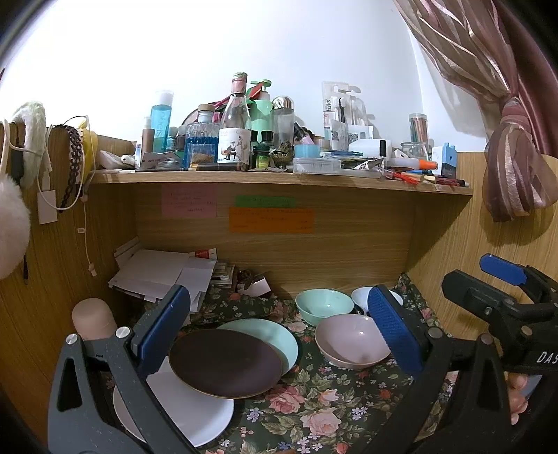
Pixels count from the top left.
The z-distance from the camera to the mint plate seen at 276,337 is 41.1 centimetres.
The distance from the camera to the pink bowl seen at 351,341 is 38.5 centimetres.
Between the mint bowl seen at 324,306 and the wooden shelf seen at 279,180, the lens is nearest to the wooden shelf.
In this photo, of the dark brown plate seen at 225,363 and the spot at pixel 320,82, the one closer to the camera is the dark brown plate seen at 225,363.
